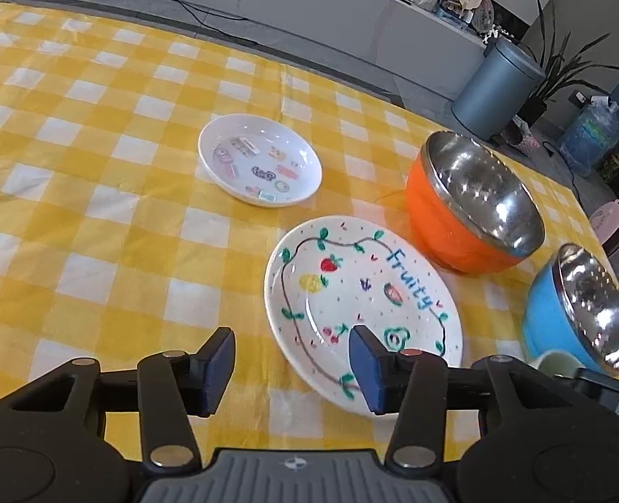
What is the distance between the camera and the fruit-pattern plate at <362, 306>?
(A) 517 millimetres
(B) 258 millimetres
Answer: B
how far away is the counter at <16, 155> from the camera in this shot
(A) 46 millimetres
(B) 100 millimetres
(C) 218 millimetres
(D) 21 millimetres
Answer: C
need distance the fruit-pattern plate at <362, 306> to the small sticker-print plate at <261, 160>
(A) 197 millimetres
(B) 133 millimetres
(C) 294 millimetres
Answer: B
